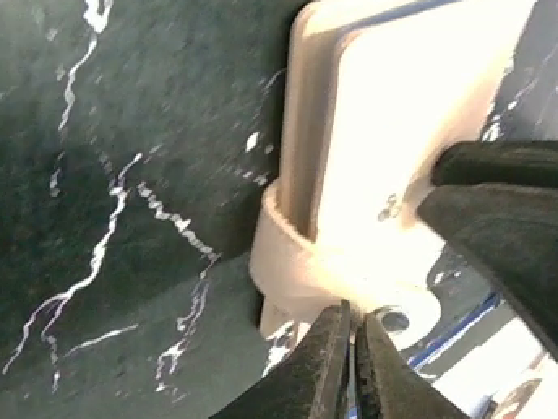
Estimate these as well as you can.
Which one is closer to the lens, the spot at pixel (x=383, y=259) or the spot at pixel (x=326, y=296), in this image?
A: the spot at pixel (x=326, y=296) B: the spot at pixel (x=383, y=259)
A
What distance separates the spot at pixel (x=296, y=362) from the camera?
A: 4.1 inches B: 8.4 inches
A
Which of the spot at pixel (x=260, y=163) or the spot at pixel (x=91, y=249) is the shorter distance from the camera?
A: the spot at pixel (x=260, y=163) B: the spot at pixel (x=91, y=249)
B
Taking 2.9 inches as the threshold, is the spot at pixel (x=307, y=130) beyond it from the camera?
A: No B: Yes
B
